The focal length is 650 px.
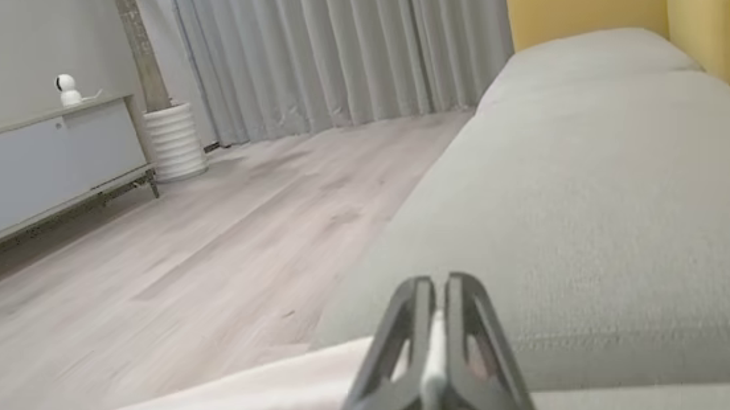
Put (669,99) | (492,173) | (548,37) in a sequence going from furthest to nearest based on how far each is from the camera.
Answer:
1. (548,37)
2. (669,99)
3. (492,173)

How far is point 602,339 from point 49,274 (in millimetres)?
2239

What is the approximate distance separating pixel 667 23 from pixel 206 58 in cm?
270.2

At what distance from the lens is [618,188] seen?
0.701 meters

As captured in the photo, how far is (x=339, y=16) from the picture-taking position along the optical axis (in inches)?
149.26

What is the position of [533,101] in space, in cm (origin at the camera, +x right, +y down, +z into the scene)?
(36.3, -22.3, 138.5)

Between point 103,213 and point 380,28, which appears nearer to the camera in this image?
point 103,213

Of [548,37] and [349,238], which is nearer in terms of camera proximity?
[349,238]

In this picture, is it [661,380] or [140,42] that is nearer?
[661,380]

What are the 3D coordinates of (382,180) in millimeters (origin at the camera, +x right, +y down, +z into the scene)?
(72, -92, 2526)

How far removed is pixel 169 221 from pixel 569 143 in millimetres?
2043

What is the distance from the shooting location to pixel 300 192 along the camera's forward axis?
8.733 ft

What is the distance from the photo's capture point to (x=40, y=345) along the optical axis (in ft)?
5.600

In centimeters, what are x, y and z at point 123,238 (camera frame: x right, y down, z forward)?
(-91.1, 13.3, 257.8)

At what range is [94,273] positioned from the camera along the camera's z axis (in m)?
2.207

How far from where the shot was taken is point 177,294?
1.833 meters

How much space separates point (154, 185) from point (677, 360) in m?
3.047

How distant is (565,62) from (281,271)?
98.4cm

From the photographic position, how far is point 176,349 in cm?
148.5

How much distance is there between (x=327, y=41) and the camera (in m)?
3.854

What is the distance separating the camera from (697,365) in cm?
45.2

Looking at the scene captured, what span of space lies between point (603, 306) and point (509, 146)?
523mm

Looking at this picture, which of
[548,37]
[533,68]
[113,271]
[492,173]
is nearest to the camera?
[492,173]
